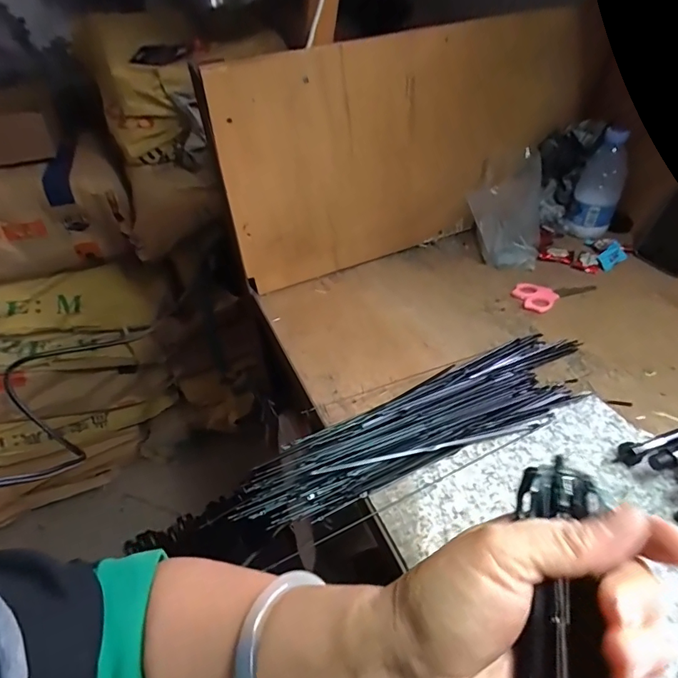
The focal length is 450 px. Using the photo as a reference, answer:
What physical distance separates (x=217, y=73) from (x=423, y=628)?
48.0 centimetres

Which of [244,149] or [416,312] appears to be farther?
[416,312]

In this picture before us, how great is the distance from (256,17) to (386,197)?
46.5 cm

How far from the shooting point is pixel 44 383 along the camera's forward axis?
1132mm

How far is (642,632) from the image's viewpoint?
0.148m

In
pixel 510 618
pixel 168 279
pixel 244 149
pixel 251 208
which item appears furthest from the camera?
pixel 168 279

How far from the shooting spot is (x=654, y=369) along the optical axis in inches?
19.74

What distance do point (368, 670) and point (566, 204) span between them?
728mm

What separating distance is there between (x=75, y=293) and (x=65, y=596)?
922 millimetres

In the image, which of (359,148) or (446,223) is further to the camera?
(446,223)

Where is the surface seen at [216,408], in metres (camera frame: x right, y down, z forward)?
(-0.363, 0.205, 1.323)

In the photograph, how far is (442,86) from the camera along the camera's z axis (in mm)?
587

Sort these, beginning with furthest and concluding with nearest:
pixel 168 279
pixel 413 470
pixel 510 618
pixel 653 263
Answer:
pixel 168 279
pixel 653 263
pixel 413 470
pixel 510 618

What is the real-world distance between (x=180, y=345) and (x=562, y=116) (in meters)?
0.951

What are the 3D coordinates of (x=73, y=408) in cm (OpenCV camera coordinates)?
(-72.1, 18.9, 120.9)

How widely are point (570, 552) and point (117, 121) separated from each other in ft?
3.449

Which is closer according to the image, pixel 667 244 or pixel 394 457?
pixel 394 457

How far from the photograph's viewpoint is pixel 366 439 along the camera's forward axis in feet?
1.360

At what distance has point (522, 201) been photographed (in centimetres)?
66.9

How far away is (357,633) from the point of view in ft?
0.608

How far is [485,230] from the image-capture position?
65.6 cm

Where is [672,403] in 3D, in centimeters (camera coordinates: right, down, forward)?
(34.8, 6.7, 46.5)

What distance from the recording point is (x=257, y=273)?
0.636 m
